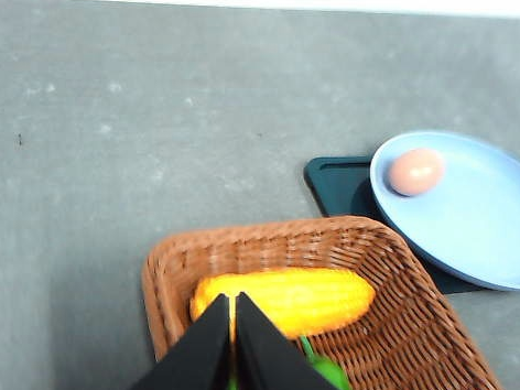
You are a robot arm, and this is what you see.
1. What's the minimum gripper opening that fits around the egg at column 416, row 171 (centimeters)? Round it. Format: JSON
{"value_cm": 6}
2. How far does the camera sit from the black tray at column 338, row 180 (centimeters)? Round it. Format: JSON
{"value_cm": 51}
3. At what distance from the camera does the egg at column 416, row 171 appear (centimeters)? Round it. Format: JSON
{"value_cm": 49}
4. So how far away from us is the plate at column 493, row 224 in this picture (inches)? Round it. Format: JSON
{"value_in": 20}
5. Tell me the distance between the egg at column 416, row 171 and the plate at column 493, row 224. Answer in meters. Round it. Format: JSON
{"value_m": 0.10}
